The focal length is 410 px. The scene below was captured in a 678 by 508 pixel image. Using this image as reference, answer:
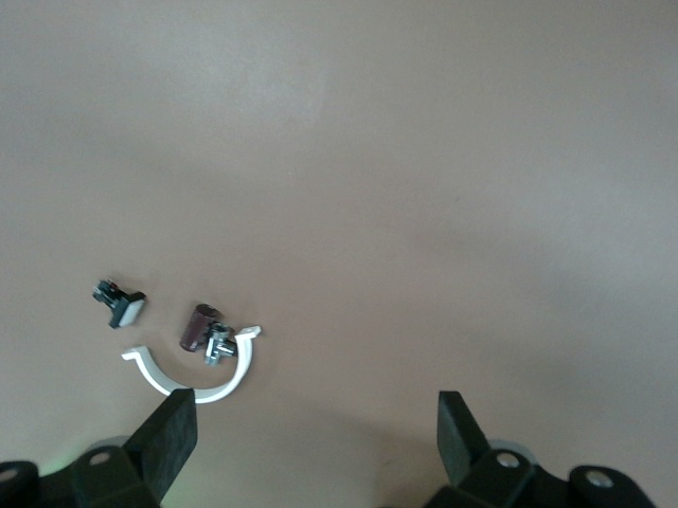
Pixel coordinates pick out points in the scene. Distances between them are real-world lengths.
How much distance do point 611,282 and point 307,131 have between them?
0.409 meters

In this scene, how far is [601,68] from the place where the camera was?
440 millimetres

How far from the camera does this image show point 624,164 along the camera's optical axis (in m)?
0.460

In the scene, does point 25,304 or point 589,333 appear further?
point 25,304

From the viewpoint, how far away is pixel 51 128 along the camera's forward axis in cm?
52.0

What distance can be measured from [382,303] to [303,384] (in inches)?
6.43

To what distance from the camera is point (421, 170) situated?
1.593 feet

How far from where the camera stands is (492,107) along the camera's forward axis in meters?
0.461

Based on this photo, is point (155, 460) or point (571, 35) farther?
point (571, 35)

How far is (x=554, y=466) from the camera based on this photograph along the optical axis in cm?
56.0

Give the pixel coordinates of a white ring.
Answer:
(220,392)

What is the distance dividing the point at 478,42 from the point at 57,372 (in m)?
0.722

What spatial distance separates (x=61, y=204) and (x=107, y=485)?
1.852 ft

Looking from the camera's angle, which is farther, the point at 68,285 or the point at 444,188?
the point at 68,285

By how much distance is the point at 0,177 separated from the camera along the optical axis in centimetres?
54.3

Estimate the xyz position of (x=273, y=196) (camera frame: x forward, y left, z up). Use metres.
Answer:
(0.512, 0.085, 0.078)

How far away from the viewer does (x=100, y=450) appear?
110 mm

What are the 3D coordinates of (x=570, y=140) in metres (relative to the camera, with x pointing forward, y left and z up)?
(0.460, -0.258, 0.134)
